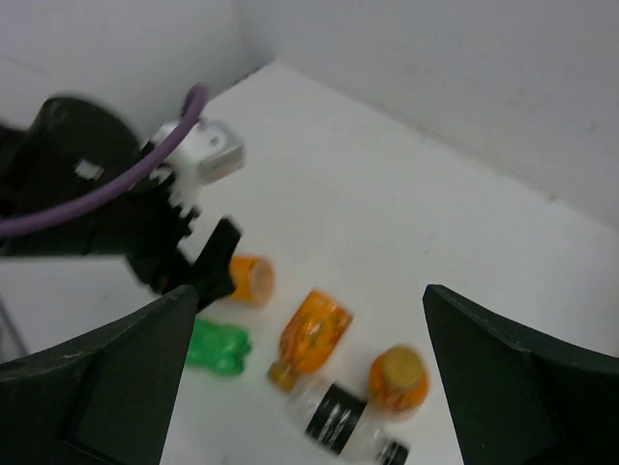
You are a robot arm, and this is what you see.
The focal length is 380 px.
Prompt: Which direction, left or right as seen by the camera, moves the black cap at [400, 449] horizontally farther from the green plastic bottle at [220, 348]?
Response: Right

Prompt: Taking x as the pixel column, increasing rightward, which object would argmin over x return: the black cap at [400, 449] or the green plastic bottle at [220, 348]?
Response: The green plastic bottle

